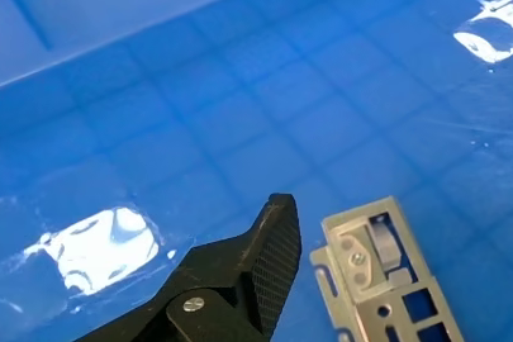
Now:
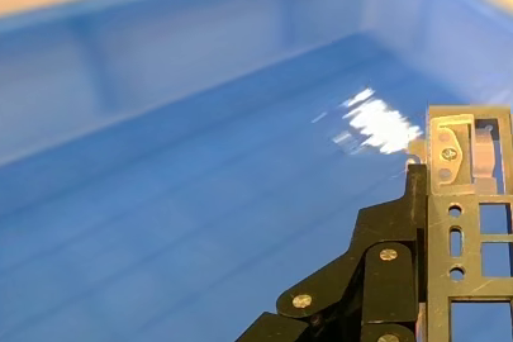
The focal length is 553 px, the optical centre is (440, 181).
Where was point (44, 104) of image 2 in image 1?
out of view
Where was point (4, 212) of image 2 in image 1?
[197, 50]
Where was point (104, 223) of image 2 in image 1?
[290, 60]
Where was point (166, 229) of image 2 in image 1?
[350, 66]
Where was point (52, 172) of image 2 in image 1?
[235, 15]
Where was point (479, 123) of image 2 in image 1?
moved
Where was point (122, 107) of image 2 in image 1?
out of view
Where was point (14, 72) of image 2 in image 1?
out of view
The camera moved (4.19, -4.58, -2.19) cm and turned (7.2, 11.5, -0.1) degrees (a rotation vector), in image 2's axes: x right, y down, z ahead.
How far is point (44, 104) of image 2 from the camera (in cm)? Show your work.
Same point in image 1: out of view, so can't triangulate
Depth by eye ≈ 28.1 cm
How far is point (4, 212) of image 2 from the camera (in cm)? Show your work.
Same point in image 1: (197, 50)
Lens distortion: too large to triangulate
Depth by eye ≈ 26.1 cm
